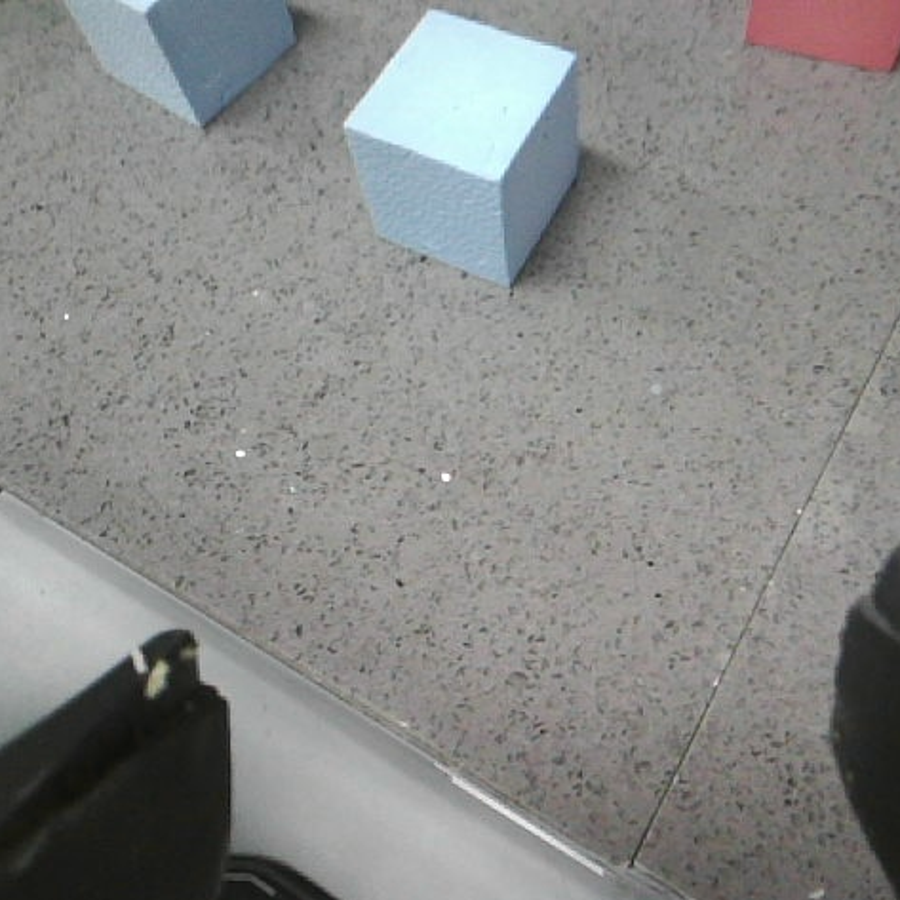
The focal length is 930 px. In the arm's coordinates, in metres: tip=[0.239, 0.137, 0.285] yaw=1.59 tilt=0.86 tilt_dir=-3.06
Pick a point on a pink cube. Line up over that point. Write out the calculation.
Pink cube: at (859, 33)
Where the gripper would land: (575, 837)
Offset right in the image ≈ 0.126 m
Offset up in the image ≈ 0.286 m
Image right, in the arm's axes = (cos(yaw), sin(yaw)) = (cos(1.59), sin(1.59)) = (-0.019, 1.000)
Image up, in the arm's axes = (-sin(yaw), cos(yaw)) = (-1.000, -0.019)
Move = offset right · image right + offset up · image up = 0.126 · (-0.019, 1.000) + 0.286 · (-1.000, -0.019) = (-0.288, 0.121) m
Target = tip + move = (0.239, 0.137) + (-0.288, 0.121) = (-0.049, 0.258) m
Distance to move = √((-0.288)² + 0.121²) = 0.312 m
Lined up before the move (within 0.02 m)? 0.312 ≥ 0.02, so no
